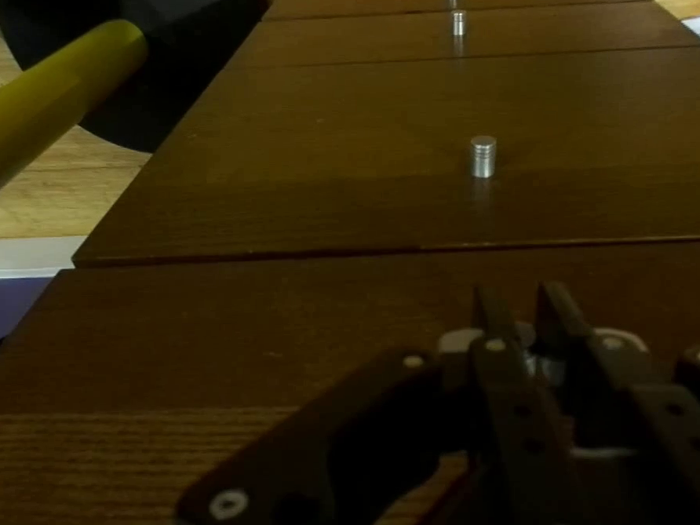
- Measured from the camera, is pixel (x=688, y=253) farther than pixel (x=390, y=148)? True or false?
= False
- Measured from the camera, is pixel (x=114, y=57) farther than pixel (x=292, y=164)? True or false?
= True
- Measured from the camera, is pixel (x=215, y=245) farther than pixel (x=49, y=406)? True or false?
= True
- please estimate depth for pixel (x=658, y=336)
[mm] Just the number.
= 179
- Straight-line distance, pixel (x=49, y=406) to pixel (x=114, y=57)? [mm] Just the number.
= 605
